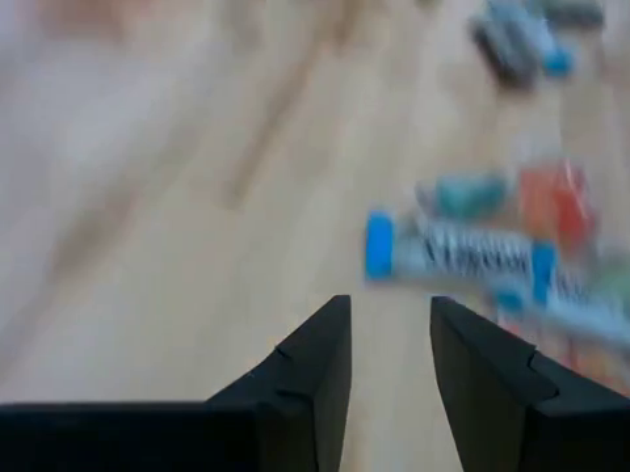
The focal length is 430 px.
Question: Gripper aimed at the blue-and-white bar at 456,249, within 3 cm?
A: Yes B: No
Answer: B

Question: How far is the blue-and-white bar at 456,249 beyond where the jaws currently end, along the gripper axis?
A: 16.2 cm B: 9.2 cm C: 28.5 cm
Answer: B

